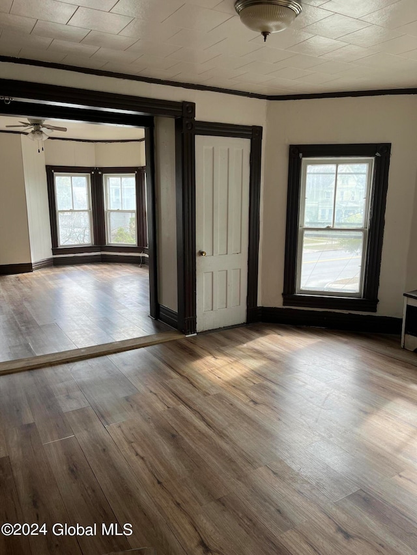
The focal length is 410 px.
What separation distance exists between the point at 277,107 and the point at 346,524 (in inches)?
167

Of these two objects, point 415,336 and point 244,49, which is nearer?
point 244,49

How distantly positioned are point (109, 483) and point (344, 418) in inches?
66.7

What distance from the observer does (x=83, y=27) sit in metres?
2.80

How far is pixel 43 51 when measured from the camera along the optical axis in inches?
126

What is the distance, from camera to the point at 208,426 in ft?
9.43

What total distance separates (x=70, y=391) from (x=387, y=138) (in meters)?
4.14

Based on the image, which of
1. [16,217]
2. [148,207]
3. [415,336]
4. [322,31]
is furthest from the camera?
[16,217]

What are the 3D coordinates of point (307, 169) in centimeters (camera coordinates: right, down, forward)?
(117, -128, 483)

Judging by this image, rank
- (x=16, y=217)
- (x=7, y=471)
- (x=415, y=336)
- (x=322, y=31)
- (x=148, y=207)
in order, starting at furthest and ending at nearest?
(x=16, y=217)
(x=148, y=207)
(x=415, y=336)
(x=322, y=31)
(x=7, y=471)

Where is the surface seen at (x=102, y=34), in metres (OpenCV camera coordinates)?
(-0.76, -1.74, 2.91)

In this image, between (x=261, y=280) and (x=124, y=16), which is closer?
(x=124, y=16)

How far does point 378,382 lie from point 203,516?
2142mm

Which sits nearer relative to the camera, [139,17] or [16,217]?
[139,17]

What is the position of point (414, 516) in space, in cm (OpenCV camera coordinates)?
(105, 122, 207)

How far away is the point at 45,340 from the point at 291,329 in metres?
2.85

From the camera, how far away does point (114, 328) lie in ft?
16.2

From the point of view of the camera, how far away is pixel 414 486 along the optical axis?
229 cm

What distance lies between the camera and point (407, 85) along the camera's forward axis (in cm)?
423

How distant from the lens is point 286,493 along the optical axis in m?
2.23

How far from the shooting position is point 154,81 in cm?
403

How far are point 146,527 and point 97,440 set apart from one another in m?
0.83

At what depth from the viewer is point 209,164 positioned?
4.55 metres
